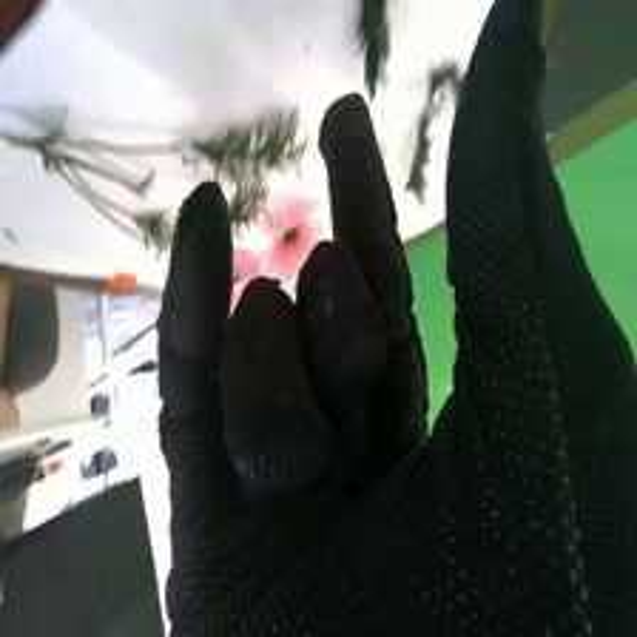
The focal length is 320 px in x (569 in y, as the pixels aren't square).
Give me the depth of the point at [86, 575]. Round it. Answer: Around 62cm.
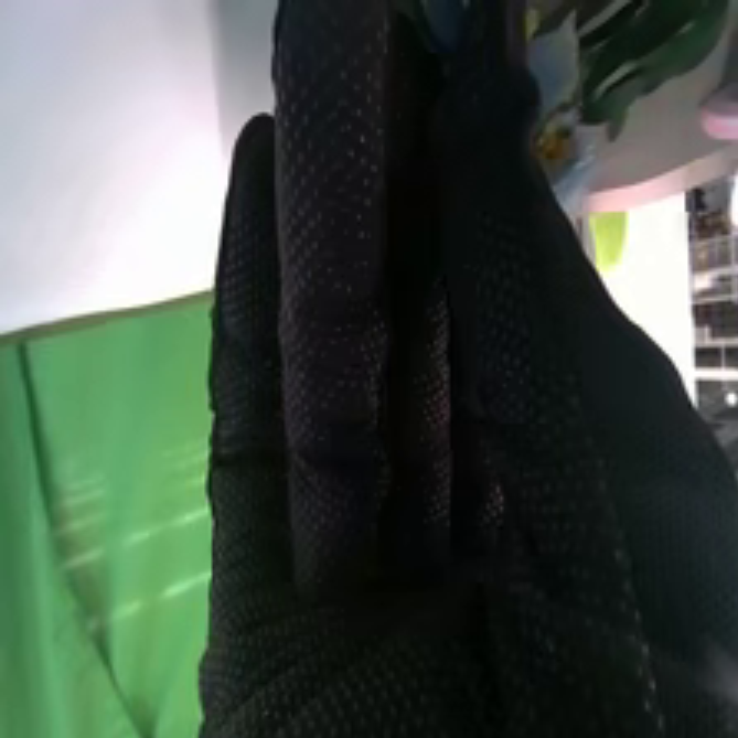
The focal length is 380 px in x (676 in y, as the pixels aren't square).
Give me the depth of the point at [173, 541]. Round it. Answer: Around 113cm.
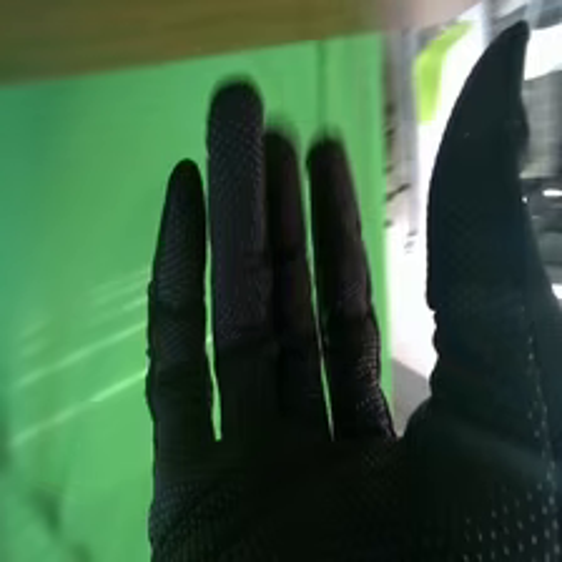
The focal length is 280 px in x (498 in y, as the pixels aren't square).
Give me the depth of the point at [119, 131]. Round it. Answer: Around 100cm.
